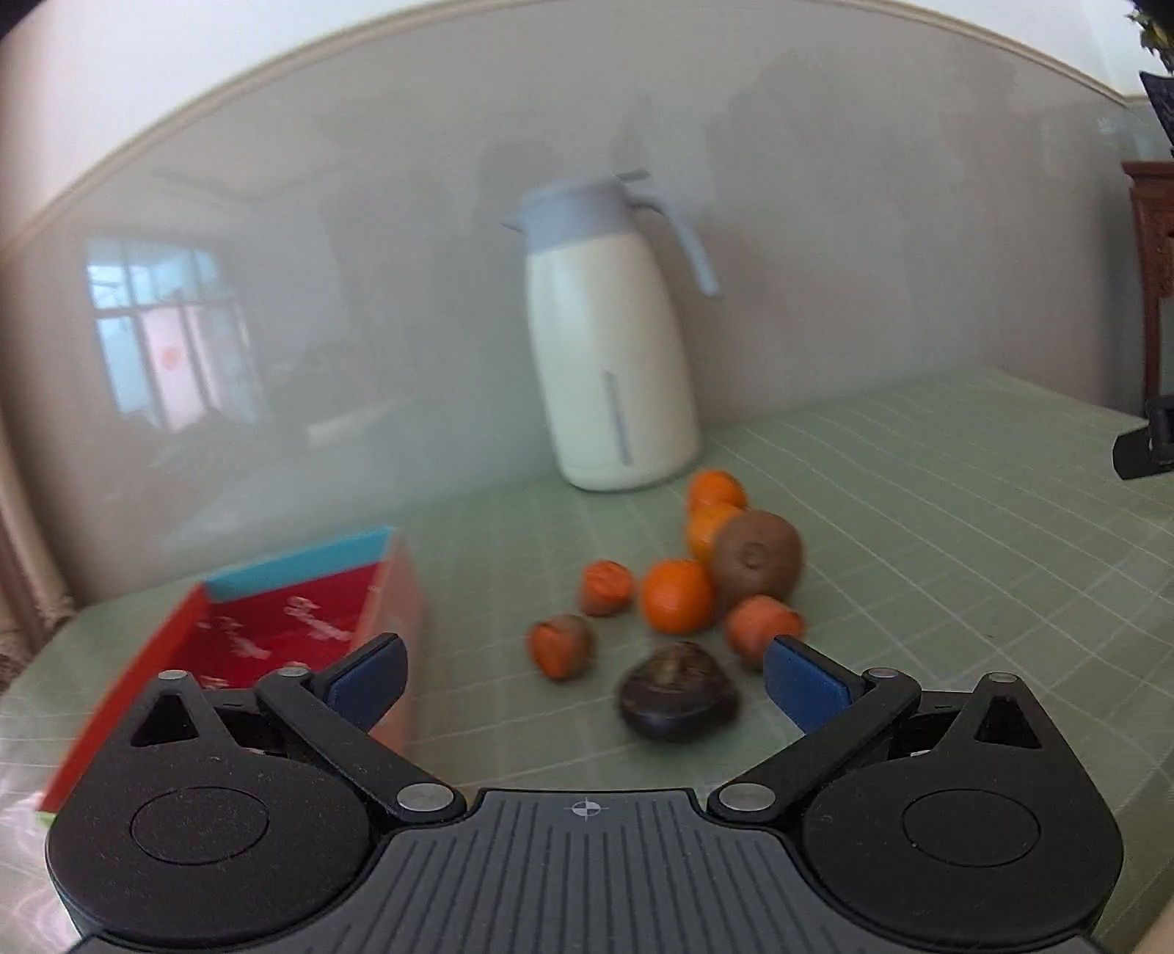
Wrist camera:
Input: Moving sideways at a steady speed, the red box at (x=243, y=632) would exit the picture quickest by heading which way, right or left?
Output: left
Input: If I push the red box at (x=243, y=632) from its right side, will it move away from the centre or toward the centre of the photo?
Output: away from the centre
Input: If the photo is rotated 90 degrees clockwise, which ends up farther right: the dark chestnut-like fruit at (x=677, y=692) or the cream thermos jug at (x=613, y=353)?
Output: the cream thermos jug
